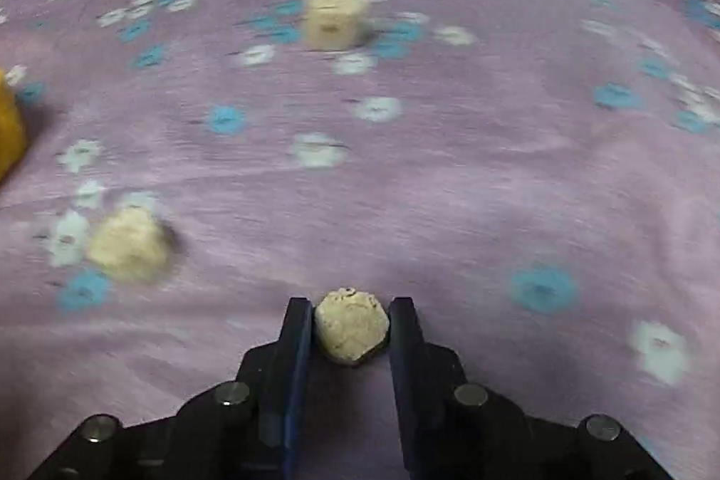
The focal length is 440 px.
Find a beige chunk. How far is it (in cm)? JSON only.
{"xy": [350, 316], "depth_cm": 11.5}
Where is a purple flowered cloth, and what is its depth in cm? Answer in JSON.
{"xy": [563, 149], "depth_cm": 17.7}
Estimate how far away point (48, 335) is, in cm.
12.3
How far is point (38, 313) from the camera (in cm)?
12.8
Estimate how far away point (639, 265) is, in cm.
13.8
